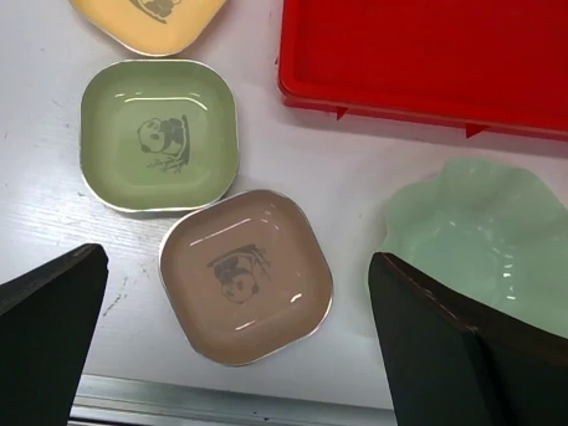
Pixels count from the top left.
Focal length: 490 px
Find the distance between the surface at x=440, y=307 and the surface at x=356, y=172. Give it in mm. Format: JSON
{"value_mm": 415}
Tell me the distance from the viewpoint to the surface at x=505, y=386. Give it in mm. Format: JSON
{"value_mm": 71}
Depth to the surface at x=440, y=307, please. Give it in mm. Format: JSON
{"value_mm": 98}
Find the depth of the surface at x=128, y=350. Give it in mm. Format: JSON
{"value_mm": 441}
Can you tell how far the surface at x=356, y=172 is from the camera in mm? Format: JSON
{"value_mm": 507}
